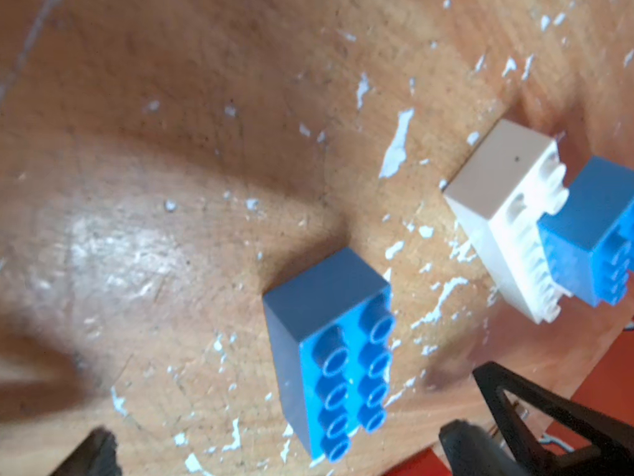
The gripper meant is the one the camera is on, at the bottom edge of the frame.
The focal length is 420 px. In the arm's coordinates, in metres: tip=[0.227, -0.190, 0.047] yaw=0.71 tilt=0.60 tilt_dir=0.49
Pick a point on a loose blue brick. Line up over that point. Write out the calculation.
Loose blue brick: pixel (339, 350)
Spot straight below the gripper: (208, 352)
Error right in the image ~ 0.026 m
Error up in the image ~ 0.007 m
Image right, in the arm's axes = (cos(yaw), sin(yaw)) = (cos(0.71), sin(0.71)) = (0.758, 0.652)
Image up, in the arm's axes = (-sin(yaw), cos(yaw)) = (-0.652, 0.758)
Move = error right * image right + error up * image up = 0.026 * (0.758, 0.652) + 0.007 * (-0.652, 0.758) = (0.015, 0.022) m
New position = tip + move = (0.227, -0.190) + (0.015, 0.022) = (0.242, -0.168) m
Distance to move = sqrt(0.015**2 + 0.022**2) = 0.027 m
Already lined up (within 0.02 m)? 0.027 >= 0.02, so no
